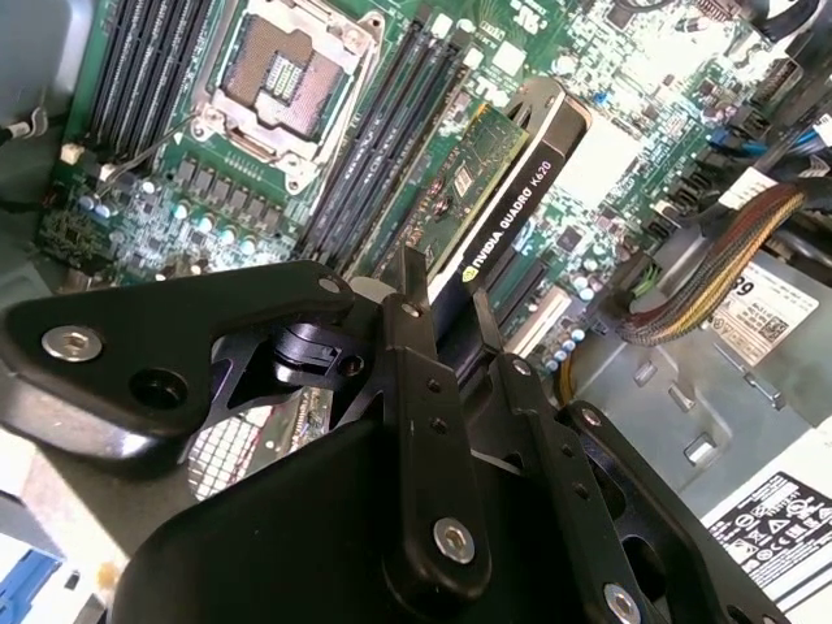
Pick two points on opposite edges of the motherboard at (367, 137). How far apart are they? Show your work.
Actual span ≈ 32.8 cm
Endpoints: (78, 85), (671, 192)
Span in the image = sqrt((671 - 78)^2 + (192 - 85)^2) = 603 px
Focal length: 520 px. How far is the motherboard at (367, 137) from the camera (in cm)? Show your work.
Distance from the camera = focal length * actual span / span in the image = 520 * 32.8 / 603 = 28.3 cm
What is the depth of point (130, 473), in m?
0.06
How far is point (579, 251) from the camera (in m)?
0.31
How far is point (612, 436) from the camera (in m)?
0.12
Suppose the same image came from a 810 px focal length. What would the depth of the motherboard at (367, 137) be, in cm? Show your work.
Distance from the camera = focal length * actual span / span in the image = 810 * 32.8 / 603 = 44.1 cm
